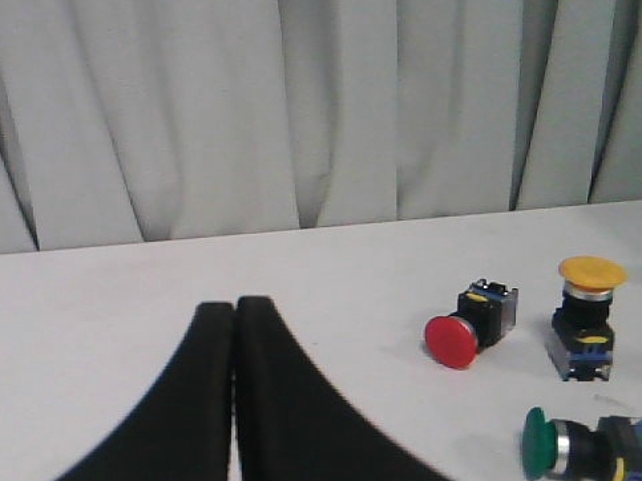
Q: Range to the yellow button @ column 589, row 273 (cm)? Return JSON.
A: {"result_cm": 44.2}
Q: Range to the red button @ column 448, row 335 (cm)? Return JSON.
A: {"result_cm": 46.9}
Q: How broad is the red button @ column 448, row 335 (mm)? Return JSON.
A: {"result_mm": 37}
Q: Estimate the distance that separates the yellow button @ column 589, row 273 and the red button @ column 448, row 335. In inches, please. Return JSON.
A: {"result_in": 4.0}
